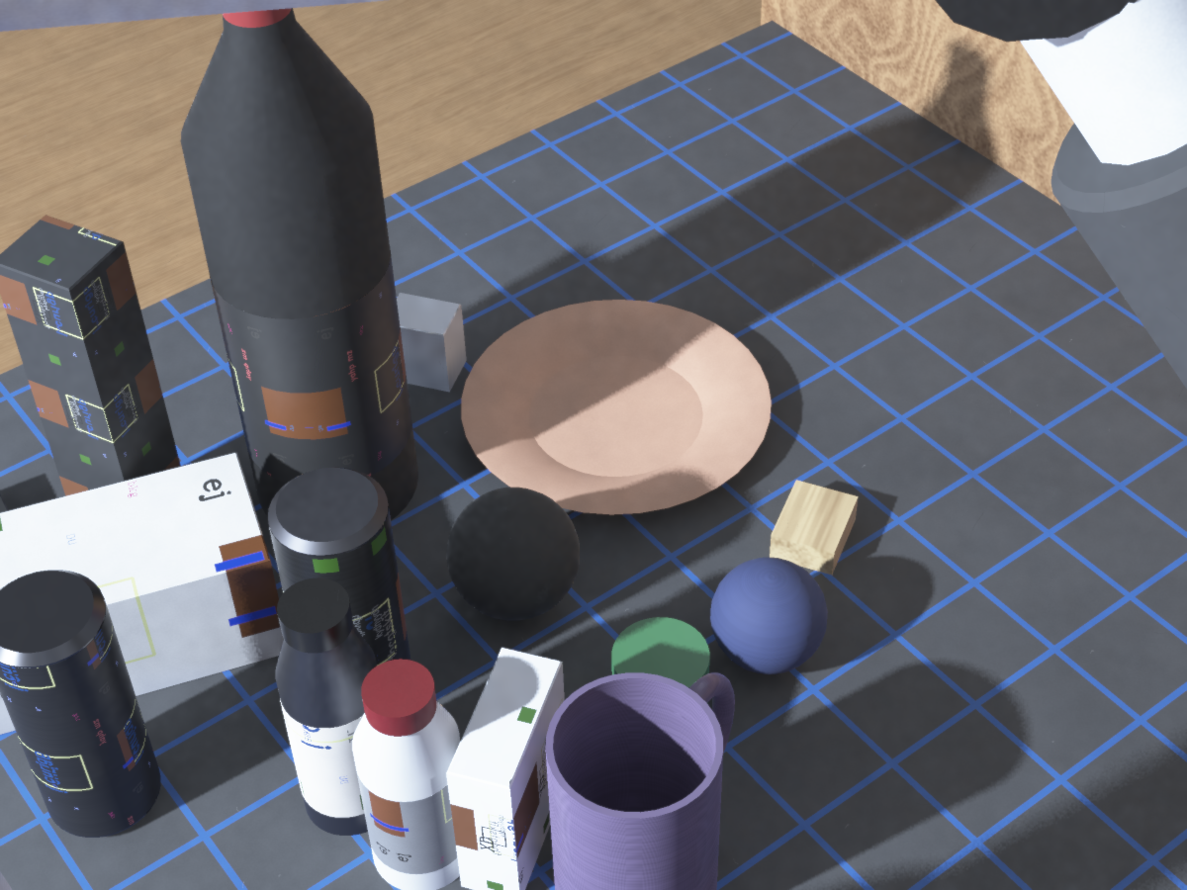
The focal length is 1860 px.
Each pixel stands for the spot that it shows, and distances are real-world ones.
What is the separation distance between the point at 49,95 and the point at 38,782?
1.751m

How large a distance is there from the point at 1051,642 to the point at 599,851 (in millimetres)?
291

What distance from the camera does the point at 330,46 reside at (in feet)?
8.148

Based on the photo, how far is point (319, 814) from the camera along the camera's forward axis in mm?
850

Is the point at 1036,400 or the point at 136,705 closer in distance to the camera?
the point at 136,705

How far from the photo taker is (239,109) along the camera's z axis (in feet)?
2.667

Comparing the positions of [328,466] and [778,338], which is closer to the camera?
[328,466]

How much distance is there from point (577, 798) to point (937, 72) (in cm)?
64.9

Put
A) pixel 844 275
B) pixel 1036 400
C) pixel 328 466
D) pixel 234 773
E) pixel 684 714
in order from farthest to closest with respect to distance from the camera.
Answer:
pixel 844 275
pixel 1036 400
pixel 328 466
pixel 234 773
pixel 684 714

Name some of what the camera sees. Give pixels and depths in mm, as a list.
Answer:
- mug [638,768]: 829 mm
- bottle [323,699]: 786 mm

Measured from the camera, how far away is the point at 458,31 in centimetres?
250.4

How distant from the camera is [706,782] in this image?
745 millimetres

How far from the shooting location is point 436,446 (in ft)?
3.392

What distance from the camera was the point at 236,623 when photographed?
0.904 metres

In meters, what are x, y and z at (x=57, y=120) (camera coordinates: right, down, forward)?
(-0.683, -0.414, 2.378)

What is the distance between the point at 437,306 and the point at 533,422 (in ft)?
0.283

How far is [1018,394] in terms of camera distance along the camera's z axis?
105.3 centimetres

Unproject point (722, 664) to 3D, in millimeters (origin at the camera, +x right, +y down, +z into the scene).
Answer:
(64, 108, 922)
